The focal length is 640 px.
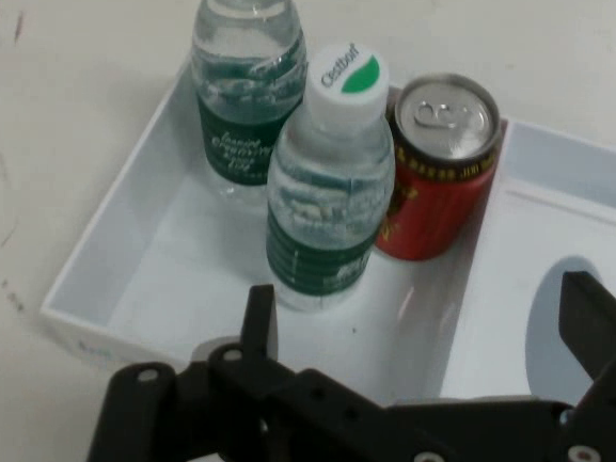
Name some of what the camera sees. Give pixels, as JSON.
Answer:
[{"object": "clear bottle", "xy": [239, 86]}]

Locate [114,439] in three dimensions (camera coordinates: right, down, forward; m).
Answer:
(-0.032, 0.035, 0.109)

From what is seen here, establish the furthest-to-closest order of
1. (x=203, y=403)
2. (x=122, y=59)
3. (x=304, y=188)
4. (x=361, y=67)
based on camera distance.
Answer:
(x=122, y=59) > (x=304, y=188) > (x=361, y=67) > (x=203, y=403)

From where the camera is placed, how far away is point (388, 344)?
0.381 m

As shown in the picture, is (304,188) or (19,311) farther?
(19,311)

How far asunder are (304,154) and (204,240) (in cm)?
16.4

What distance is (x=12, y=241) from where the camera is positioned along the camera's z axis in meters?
0.407

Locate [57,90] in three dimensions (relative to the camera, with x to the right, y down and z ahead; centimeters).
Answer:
(-17.8, -10.0, 46.3)

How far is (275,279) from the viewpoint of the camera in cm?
36.7

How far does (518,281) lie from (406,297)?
0.265 ft

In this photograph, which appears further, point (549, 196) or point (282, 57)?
point (549, 196)

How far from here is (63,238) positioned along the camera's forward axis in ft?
1.343

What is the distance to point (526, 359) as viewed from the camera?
31.4 centimetres

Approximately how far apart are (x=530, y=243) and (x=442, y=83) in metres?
0.096

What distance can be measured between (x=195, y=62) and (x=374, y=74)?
123 mm

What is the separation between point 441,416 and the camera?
11.5cm

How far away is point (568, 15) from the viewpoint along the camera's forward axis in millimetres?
529

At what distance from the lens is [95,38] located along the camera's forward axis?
487 mm
